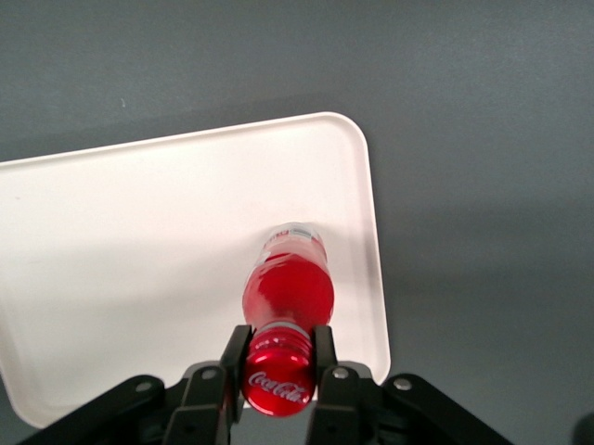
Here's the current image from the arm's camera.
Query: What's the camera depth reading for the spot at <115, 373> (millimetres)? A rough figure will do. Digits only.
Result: 346
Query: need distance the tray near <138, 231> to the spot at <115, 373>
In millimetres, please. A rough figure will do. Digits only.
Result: 147
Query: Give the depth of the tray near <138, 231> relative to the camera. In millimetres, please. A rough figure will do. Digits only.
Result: 319
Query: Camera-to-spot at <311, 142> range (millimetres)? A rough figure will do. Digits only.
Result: 304
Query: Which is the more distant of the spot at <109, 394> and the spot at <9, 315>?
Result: spot at <9, 315>
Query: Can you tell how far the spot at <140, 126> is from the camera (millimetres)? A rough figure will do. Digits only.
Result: 304
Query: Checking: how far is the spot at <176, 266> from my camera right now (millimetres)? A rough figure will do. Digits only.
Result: 325
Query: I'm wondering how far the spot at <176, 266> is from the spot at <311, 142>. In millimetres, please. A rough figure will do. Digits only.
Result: 164
